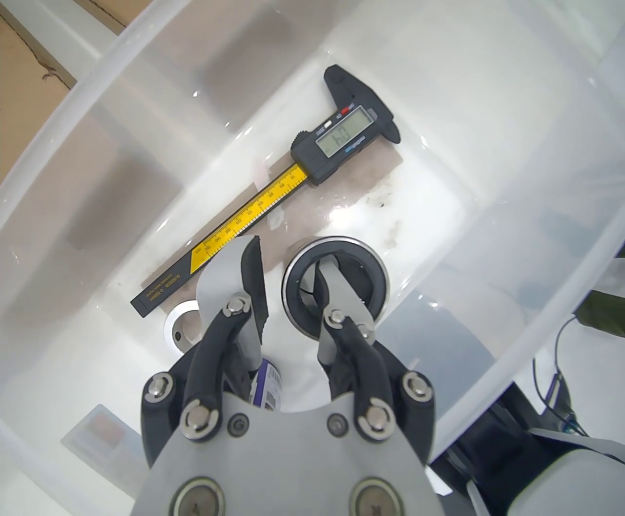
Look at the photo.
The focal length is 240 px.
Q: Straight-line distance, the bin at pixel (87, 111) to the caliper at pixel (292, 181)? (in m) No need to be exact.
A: 0.11 m.
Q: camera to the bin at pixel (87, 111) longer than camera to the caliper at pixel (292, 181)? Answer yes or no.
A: No.
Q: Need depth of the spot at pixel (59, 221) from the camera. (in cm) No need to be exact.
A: 11 cm.
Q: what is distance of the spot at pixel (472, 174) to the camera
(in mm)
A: 176 mm.
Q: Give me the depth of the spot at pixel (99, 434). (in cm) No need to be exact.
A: 12 cm.
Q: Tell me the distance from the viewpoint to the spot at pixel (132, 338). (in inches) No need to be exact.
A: 7 in.
